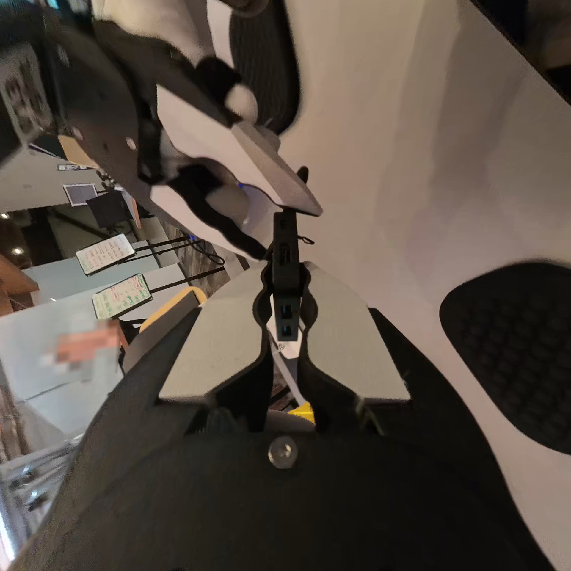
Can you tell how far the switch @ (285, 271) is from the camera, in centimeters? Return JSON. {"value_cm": 11.1}
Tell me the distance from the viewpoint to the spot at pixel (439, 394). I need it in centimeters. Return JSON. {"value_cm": 6.4}
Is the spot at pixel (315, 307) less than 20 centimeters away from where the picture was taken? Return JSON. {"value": true}
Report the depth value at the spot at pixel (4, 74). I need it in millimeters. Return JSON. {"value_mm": 103}
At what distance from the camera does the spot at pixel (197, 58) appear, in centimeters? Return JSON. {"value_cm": 13.8}
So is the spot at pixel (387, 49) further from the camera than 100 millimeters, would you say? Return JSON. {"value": true}
